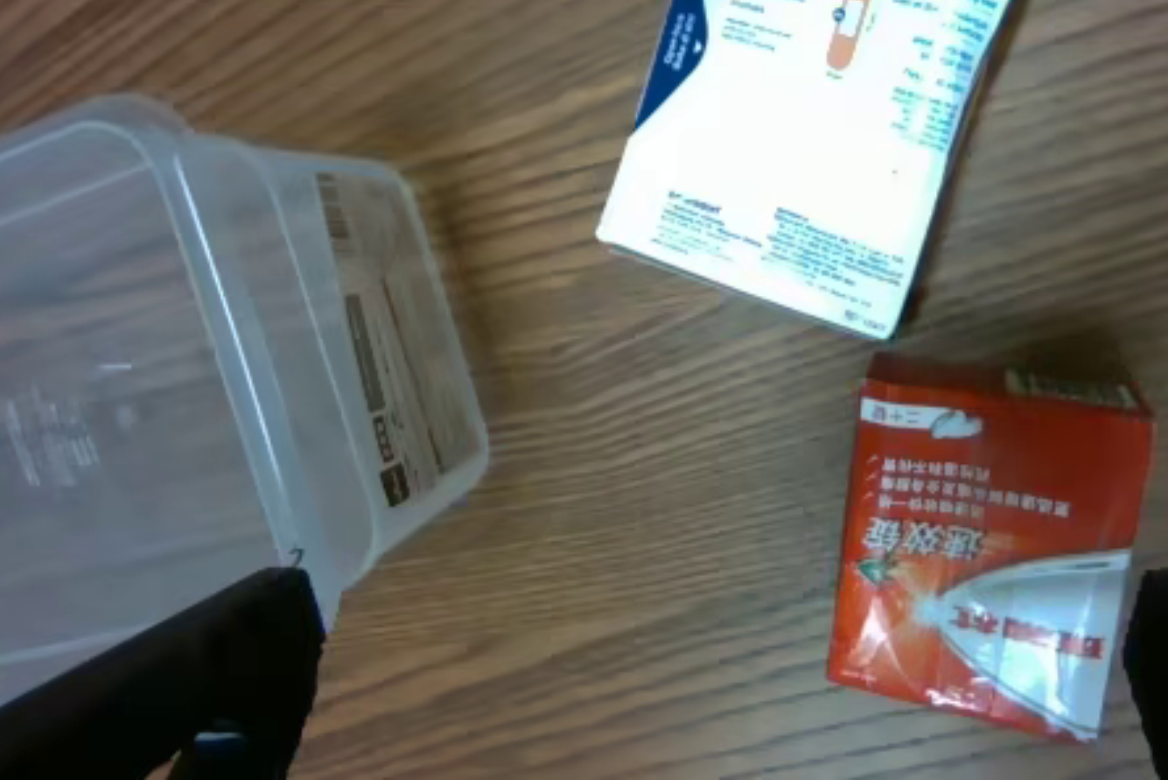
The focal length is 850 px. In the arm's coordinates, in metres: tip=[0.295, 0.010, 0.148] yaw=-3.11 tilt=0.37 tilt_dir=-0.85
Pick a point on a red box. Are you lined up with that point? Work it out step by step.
Red box: pixel (1001, 453)
Spot straight below the gripper: (847, 347)
Offset right in the image ≈ 0.041 m
Offset up in the image ≈ -0.018 m
Image right, in the arm's axes = (cos(yaw), sin(yaw)) = (cos(-3.11), sin(-3.11)) = (-1.000, -0.032)
Image up, in the arm's axes = (-sin(yaw), cos(yaw)) = (0.032, -1.000)
Move = offset right × image right + offset up × image up = 0.041 × (-1.000, -0.032) + (-0.018) × (0.032, -1.000) = (-0.042, 0.017) m
Goal = tip + move = (0.295, 0.010) + (-0.042, 0.017) = (0.253, 0.027) m
Length of the move = √((-0.042)² + 0.017²) = 0.045 m
Lined up (within 0.02 m)? 0.045 ≥ 0.02, so no
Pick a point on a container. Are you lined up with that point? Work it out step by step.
Container: pixel (169, 319)
Spot straight below the gripper: (847, 347)
Offset right in the image ≈ -0.251 m
Offset up in the image ≈ -0.004 m
Image right, in the arm's axes = (cos(yaw), sin(yaw)) = (cos(-3.11), sin(-3.11)) = (-1.000, -0.032)
Image up, in the arm's axes = (-sin(yaw), cos(yaw)) = (0.032, -1.000)
Move = offset right × image right + offset up × image up = -0.251 × (-1.000, -0.032) + (-0.004) × (0.032, -1.000) = (0.251, 0.012) m
Goal = tip + move = (0.295, 0.010) + (0.251, 0.012) = (0.546, 0.022) m
Length of the move = √(0.251² + 0.012²) = 0.251 m
Lined up (within 0.02 m)? 0.251 ≥ 0.02, so no
